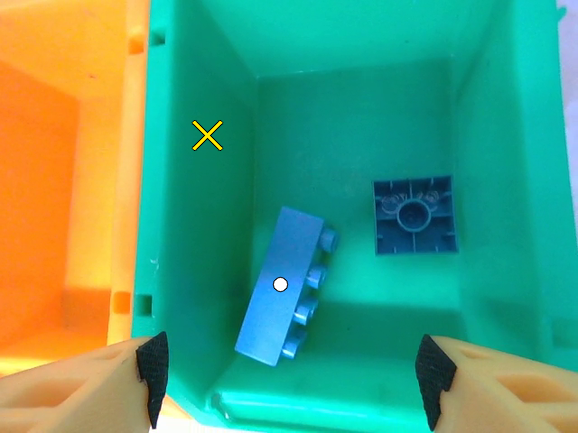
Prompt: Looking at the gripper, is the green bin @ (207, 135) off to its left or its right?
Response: left

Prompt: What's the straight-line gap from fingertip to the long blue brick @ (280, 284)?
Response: about 0.05 metres

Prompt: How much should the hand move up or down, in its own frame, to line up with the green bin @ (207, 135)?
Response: up: 0.04 metres

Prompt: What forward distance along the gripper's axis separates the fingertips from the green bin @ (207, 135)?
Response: about 0.07 metres

